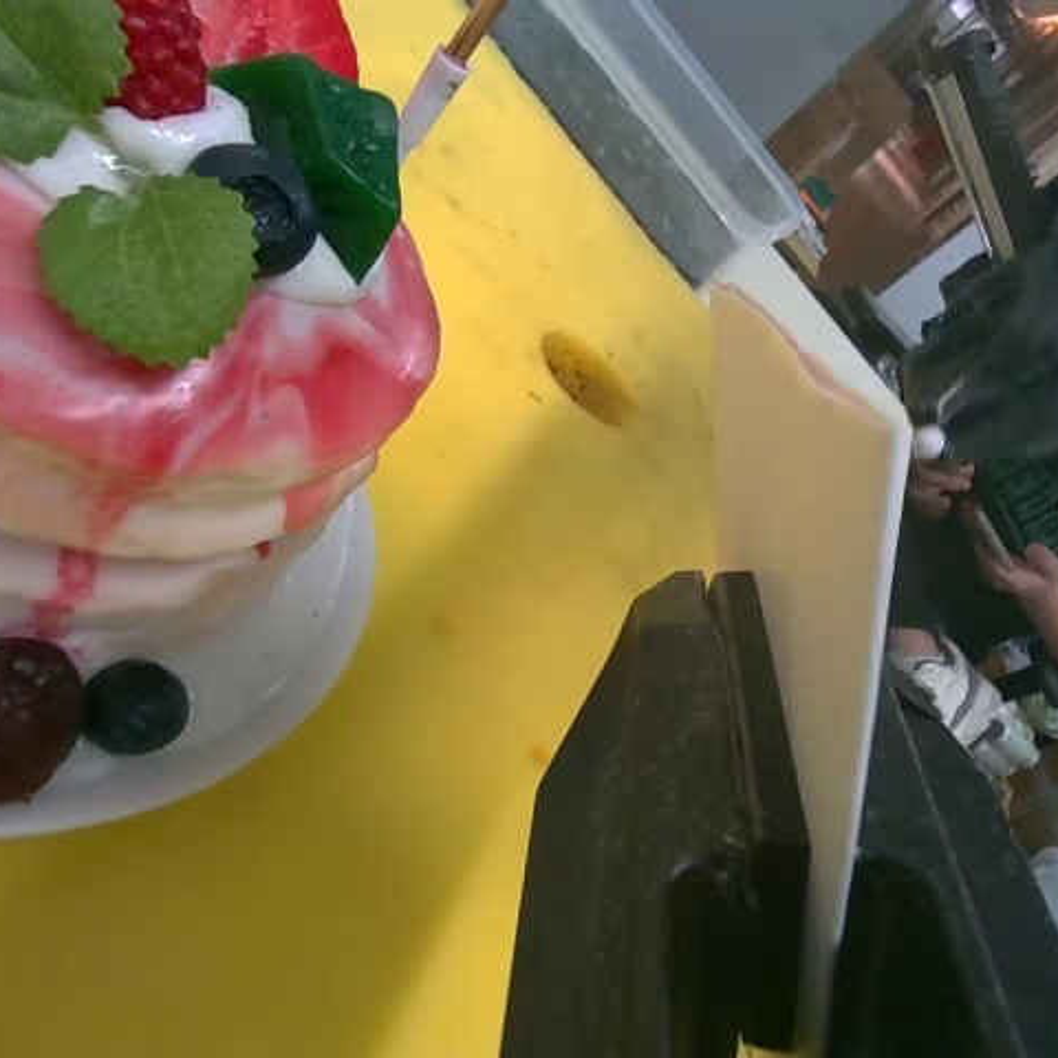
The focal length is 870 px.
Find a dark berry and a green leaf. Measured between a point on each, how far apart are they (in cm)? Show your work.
Dark berry: at (135, 699), depth ≈ 11.3 cm
Green leaf: at (150, 265), depth ≈ 8.2 cm
Gap in the image plane ≈ 5.2 cm
Depth gap = 11.3 − 8.2 = 3.1 cm
Total distance = √(gap in the image plane² + depth gap²) = √(5.2² + 3.1²) = 6.1 cm
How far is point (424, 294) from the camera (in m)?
0.134
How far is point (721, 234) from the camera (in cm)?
42.1
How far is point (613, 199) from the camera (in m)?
0.412
